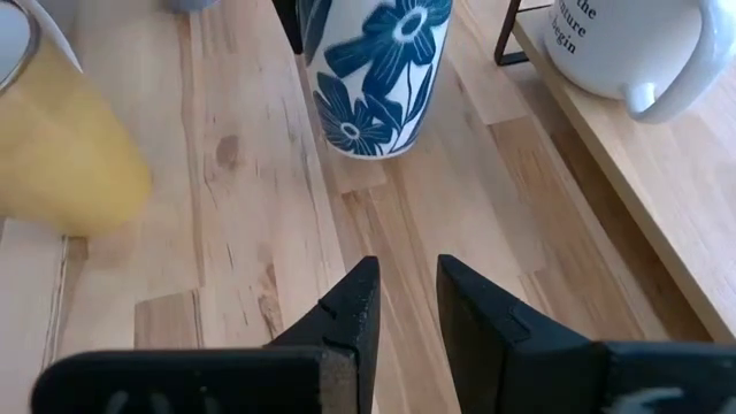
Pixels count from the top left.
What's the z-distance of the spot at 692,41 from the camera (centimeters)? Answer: 18.9 centimeters.
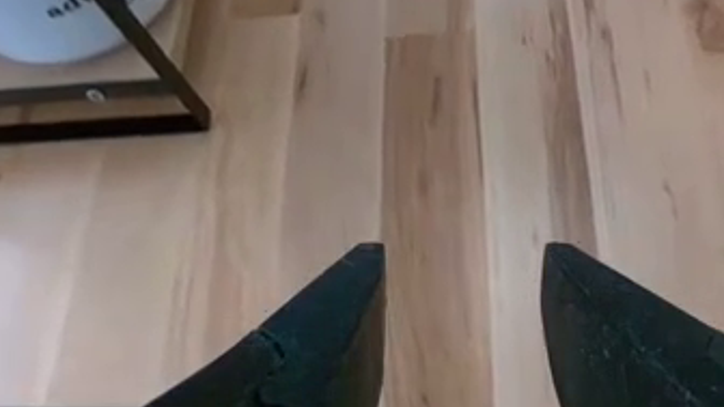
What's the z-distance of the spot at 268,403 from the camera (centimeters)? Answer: 6.2 centimeters.
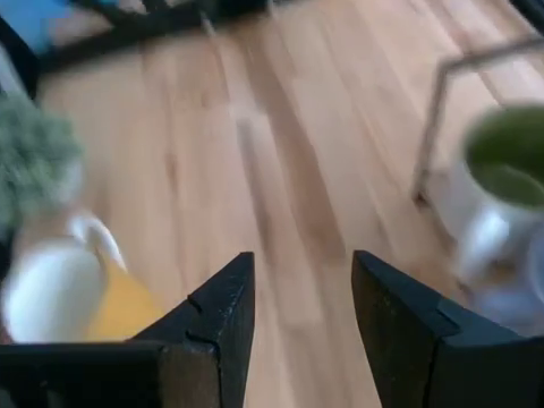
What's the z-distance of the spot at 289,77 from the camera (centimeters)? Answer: 51.7 centimeters.
